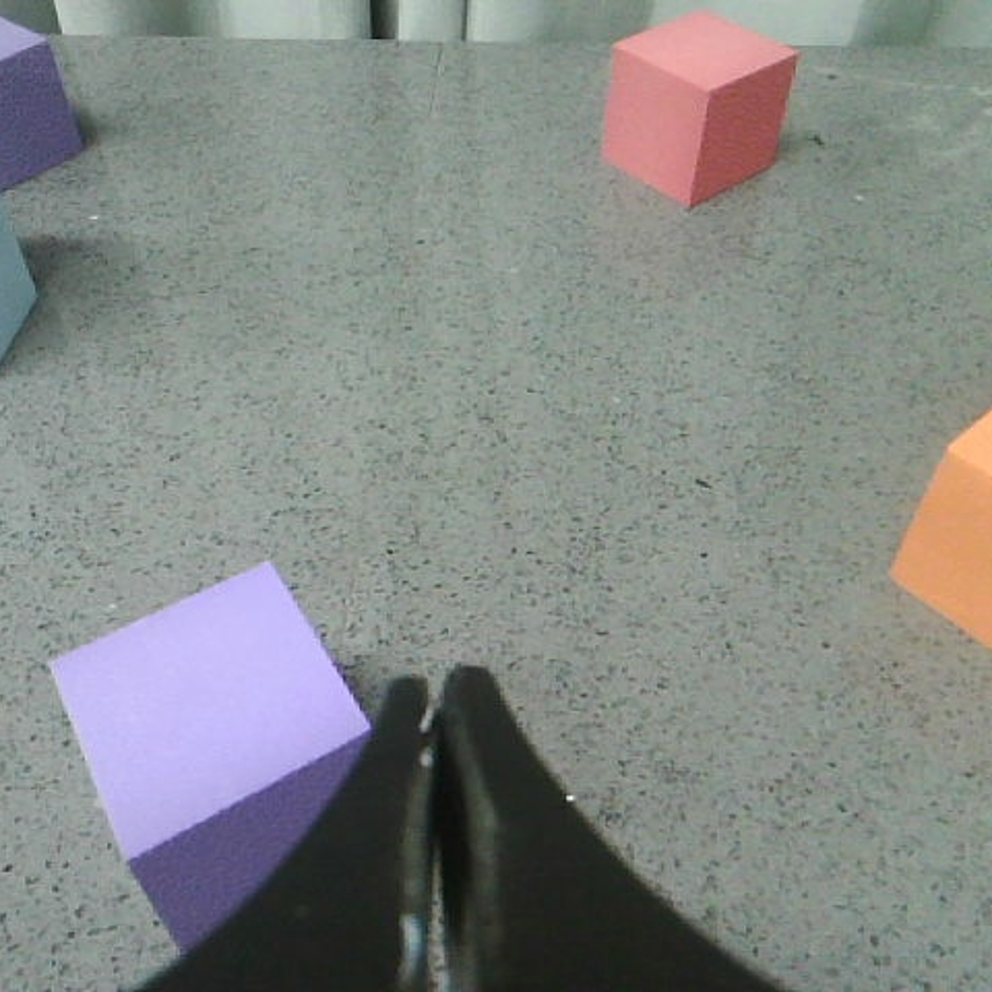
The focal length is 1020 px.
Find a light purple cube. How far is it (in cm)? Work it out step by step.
Pixel: (218, 718)
Endpoints: (108, 812), (338, 674)
Size in the image = sqrt((338 - 108)^2 + (812 - 674)^2) = 268 px
Actual size ≈ 6.0 cm
Depth = focal length * actual size / size in the image = 1020 * 6.0 / 268 = 22.8 cm
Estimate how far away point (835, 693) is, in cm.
31.2
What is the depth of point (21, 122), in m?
0.508
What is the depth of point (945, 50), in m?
0.599
